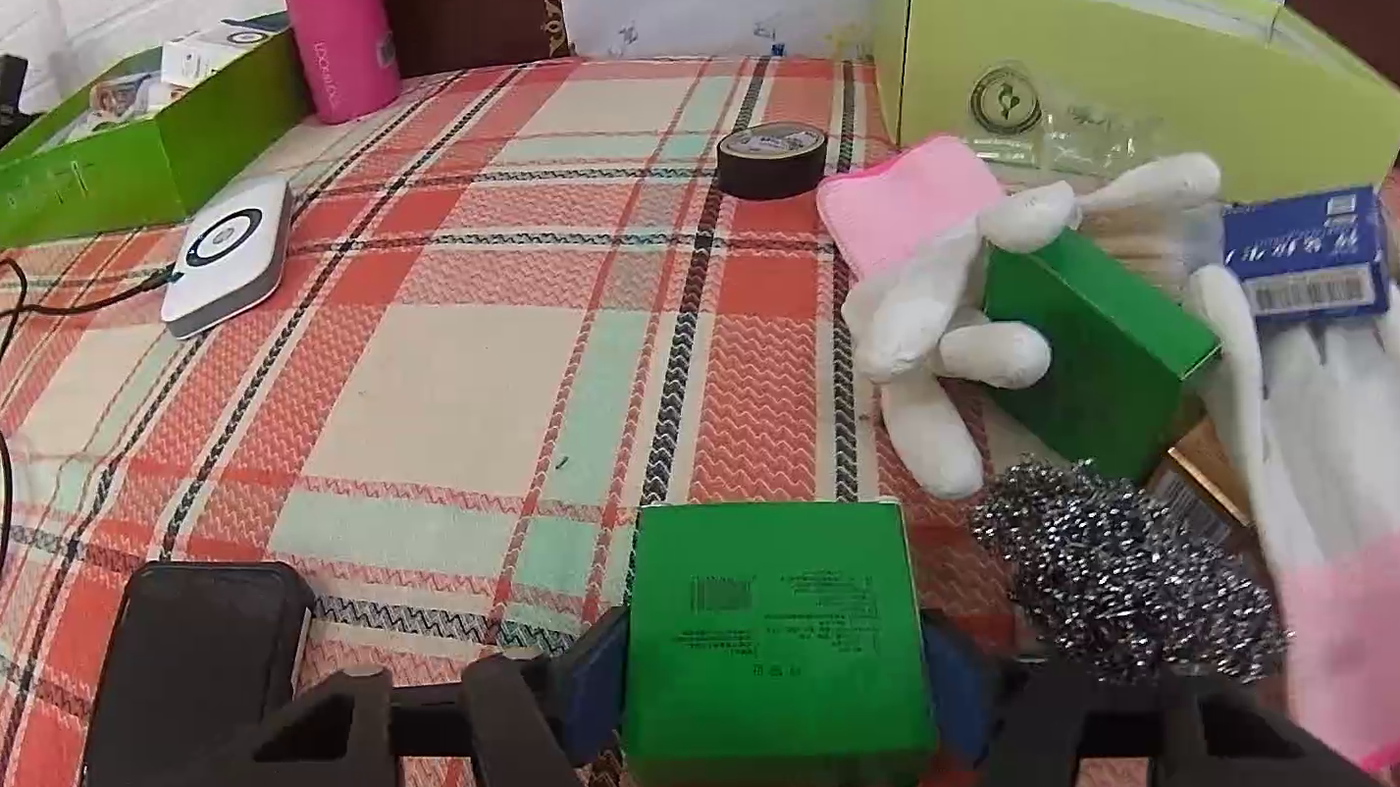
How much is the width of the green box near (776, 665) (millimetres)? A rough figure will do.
approx. 54 mm
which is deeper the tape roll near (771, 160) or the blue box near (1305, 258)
the tape roll
